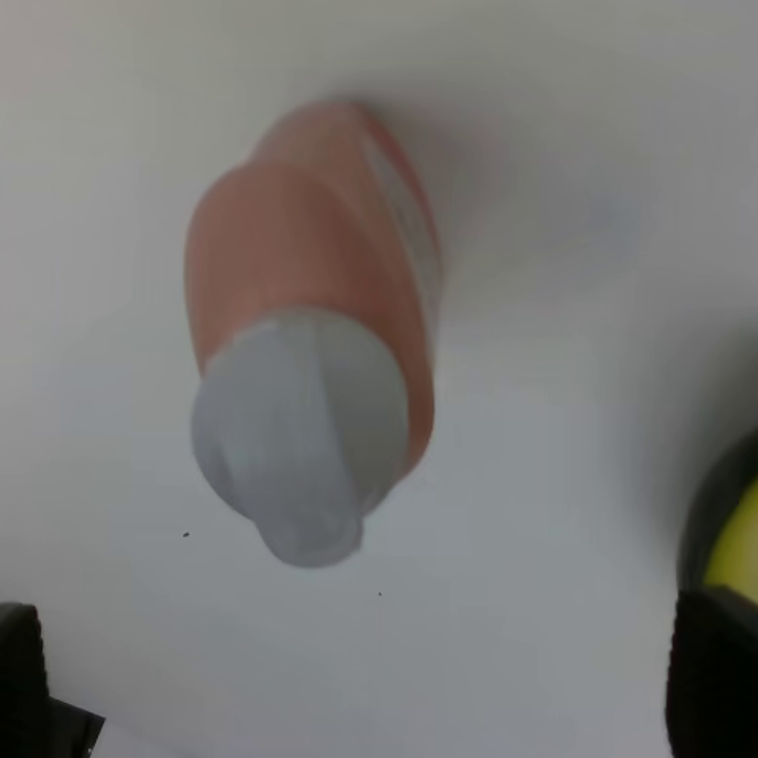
Q: Fingertips: closer than 1 in to the pink bottle at <315, 272>? (Y/N)
A: N
